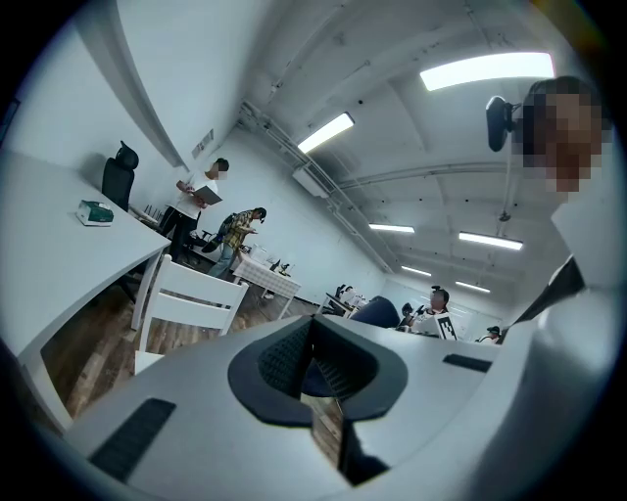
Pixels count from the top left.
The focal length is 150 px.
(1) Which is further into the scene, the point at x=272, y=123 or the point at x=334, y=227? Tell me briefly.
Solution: The point at x=334, y=227 is further.
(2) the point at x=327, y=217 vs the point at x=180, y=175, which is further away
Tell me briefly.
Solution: The point at x=327, y=217 is deeper.
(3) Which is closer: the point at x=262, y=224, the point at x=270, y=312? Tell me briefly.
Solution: Looks like the point at x=270, y=312.
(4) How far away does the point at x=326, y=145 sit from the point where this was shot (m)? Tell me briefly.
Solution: Looks like 2.63 m.
